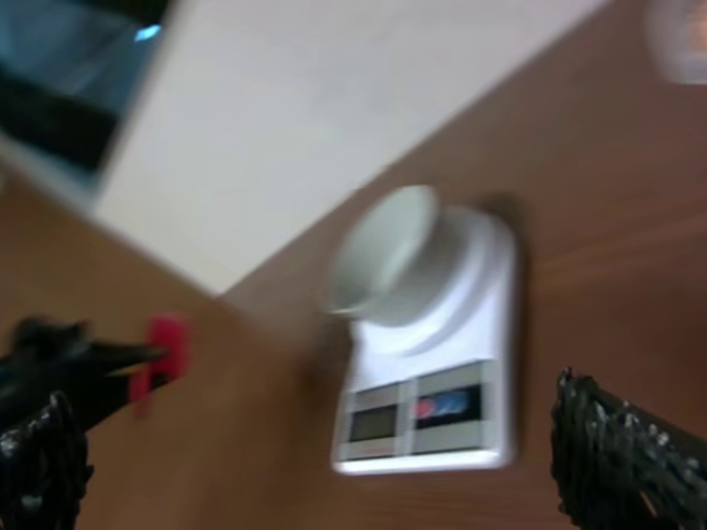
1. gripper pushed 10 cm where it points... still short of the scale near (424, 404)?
yes
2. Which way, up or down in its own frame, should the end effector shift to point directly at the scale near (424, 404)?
down
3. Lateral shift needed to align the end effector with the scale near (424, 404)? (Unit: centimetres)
right by 8.1 cm
